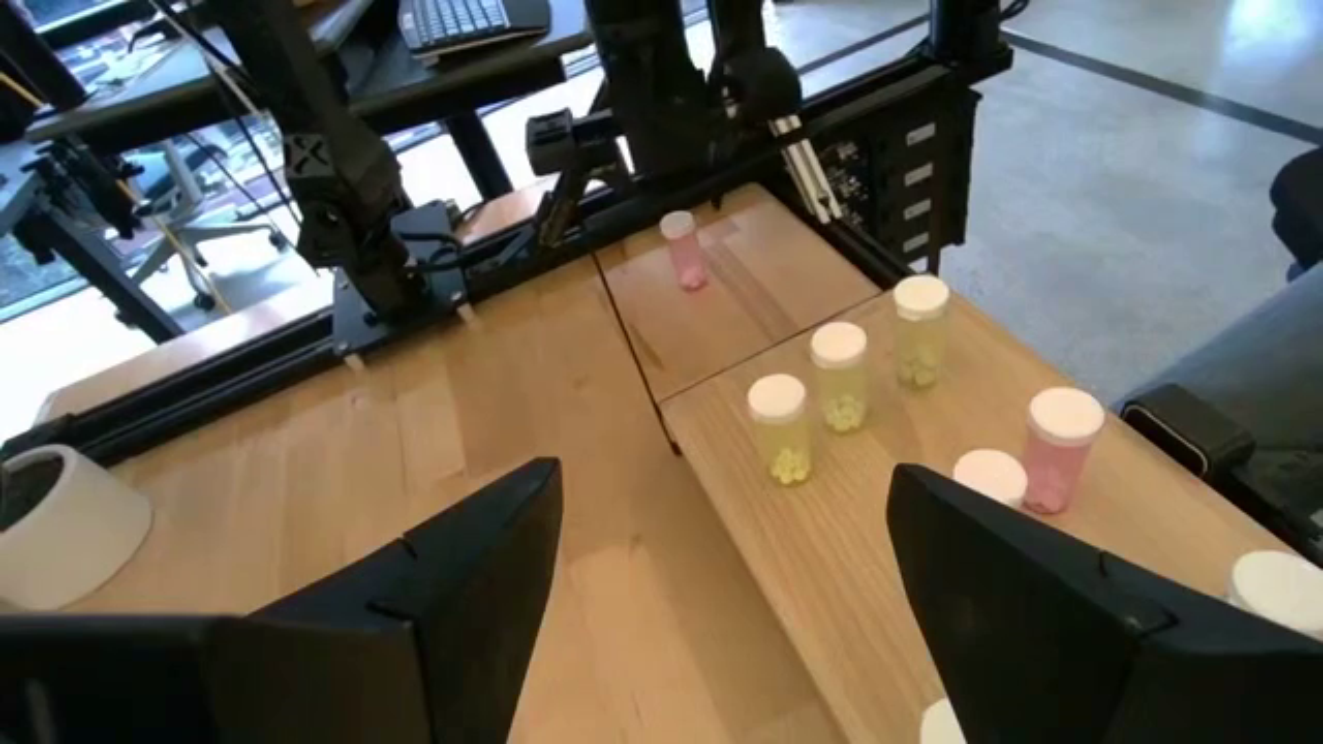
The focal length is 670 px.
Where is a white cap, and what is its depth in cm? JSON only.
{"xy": [778, 393], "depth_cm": 31.5}
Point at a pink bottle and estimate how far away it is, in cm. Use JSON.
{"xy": [1067, 416], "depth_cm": 26.8}
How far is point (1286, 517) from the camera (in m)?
0.285
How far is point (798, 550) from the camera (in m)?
0.324
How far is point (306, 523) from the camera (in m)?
0.483
